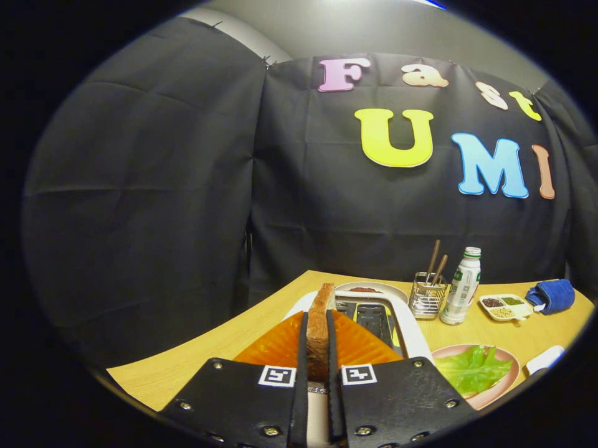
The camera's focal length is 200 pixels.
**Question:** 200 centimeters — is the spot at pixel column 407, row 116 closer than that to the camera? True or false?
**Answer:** True.

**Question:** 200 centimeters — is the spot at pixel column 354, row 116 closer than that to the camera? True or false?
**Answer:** True.

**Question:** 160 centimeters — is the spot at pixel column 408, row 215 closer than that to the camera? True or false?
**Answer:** True.

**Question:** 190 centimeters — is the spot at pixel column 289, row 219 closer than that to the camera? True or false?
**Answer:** True.

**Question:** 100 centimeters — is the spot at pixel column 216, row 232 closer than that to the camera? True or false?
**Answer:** True.

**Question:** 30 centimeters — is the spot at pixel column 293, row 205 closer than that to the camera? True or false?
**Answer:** False.

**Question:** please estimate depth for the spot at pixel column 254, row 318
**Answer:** 40.9 centimeters.

